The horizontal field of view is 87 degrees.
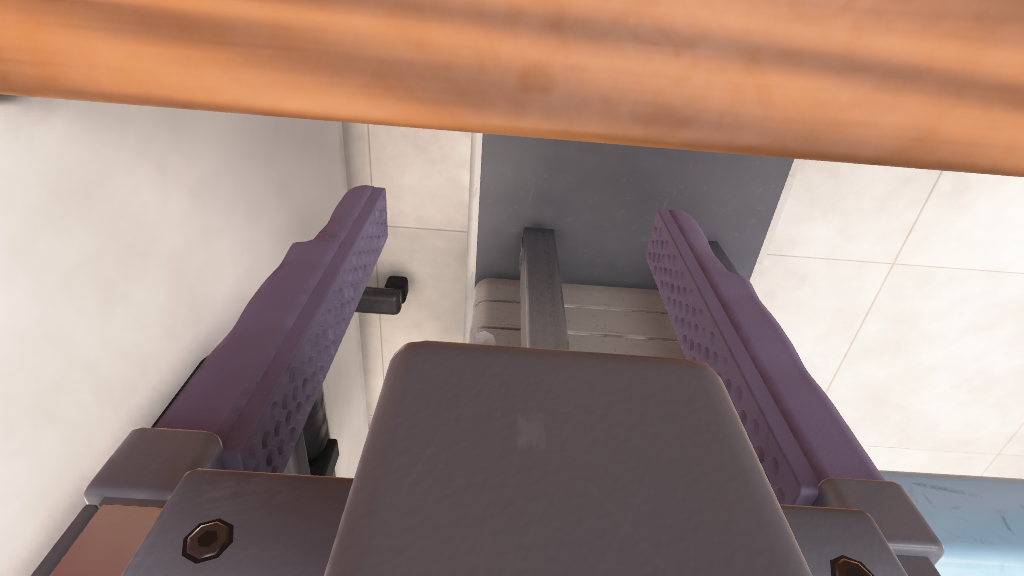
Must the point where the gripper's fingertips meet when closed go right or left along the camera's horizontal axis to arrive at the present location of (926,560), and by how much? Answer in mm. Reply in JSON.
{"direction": "right", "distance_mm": 52}

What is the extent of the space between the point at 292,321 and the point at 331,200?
1.019 meters

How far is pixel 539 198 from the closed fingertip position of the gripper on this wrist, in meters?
0.792

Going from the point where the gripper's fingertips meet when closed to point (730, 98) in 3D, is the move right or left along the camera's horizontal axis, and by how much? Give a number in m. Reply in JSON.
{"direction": "right", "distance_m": 0.131}

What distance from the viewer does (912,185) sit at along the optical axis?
3.811 feet

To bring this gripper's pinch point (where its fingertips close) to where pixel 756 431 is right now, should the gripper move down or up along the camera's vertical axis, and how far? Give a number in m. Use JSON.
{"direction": "down", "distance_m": 0.045}

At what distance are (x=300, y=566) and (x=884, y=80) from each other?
0.396 m

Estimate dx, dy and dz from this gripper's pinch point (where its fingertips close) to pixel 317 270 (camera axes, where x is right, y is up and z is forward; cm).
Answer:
(-4.5, -1.6, -4.9)

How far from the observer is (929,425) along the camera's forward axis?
1545mm

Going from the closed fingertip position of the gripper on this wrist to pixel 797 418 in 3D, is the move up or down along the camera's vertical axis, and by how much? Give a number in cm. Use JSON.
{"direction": "down", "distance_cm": 4.2}

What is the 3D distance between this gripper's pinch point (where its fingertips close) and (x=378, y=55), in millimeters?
209

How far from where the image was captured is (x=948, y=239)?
1230 mm

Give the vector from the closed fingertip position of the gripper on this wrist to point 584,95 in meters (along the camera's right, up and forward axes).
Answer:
(0.042, 0.098, 0.165)

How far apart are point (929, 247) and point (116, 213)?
1.506 meters

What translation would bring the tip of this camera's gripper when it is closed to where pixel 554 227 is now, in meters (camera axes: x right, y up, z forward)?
(0.074, 0.089, 0.808)

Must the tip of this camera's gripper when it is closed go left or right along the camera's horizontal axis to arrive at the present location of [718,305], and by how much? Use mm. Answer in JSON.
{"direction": "right", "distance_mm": 43}

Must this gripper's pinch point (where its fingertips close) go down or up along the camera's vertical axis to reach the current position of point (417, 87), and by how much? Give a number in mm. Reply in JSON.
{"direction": "up", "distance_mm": 102}

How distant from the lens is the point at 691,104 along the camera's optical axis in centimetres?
33.5

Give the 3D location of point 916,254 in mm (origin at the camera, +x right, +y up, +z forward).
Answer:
(930, 77, 1251)

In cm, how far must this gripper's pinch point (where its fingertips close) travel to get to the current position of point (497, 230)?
81.7
